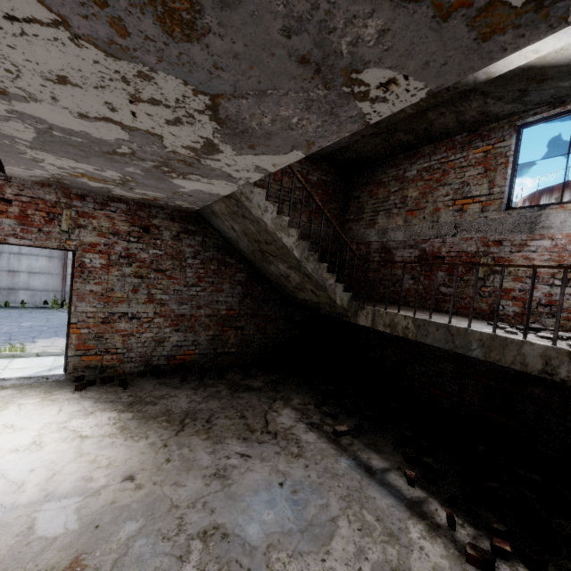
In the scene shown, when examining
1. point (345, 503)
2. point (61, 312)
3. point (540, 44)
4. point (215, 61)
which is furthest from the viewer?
point (61, 312)

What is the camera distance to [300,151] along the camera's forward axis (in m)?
2.28

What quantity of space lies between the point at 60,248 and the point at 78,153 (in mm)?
2432

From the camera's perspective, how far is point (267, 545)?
7.64 ft

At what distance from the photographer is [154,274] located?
5.43 meters

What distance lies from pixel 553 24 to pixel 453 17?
35 cm

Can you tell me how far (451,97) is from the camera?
4.28m

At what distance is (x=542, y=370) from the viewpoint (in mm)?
2834

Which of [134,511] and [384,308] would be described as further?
[384,308]

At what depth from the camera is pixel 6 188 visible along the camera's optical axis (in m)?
4.26

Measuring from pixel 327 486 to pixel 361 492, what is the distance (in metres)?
0.36

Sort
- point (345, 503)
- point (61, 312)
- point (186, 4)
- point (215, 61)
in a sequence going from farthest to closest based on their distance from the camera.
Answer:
point (61, 312) → point (345, 503) → point (215, 61) → point (186, 4)

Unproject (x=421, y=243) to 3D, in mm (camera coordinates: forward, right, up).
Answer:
(5773, 2751, 857)

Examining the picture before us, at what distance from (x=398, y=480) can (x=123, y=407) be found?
381 cm

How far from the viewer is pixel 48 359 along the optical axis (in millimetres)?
8633

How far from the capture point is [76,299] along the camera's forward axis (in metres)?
4.84

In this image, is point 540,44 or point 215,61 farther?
point 540,44

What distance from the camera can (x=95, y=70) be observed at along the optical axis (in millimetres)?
1553

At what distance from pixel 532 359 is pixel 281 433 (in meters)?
3.07

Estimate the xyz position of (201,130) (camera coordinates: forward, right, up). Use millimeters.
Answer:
(2117, -625, 1148)

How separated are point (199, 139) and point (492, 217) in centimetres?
479

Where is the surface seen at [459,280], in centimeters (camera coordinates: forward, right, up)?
(509, 311, 9)

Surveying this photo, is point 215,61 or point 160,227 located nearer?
point 215,61
